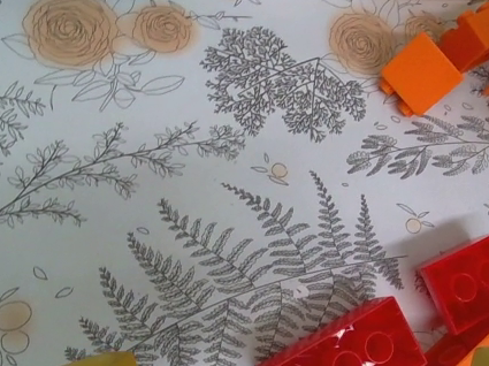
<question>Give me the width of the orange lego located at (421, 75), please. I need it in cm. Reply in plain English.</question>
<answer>I'd put it at 2.9 centimeters.</answer>
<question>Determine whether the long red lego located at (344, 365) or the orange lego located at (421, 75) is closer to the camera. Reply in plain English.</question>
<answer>The long red lego is closer to the camera.</answer>
